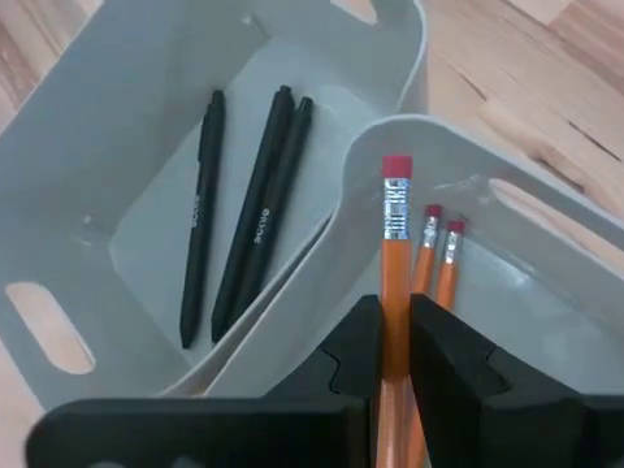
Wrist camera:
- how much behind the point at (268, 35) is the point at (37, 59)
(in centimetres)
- approx. 9.0 centimetres
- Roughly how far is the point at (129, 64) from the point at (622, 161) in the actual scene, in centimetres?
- approx. 23.3 centimetres
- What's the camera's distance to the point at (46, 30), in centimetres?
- approx. 34.1 centimetres
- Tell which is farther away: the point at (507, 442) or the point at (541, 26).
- the point at (541, 26)
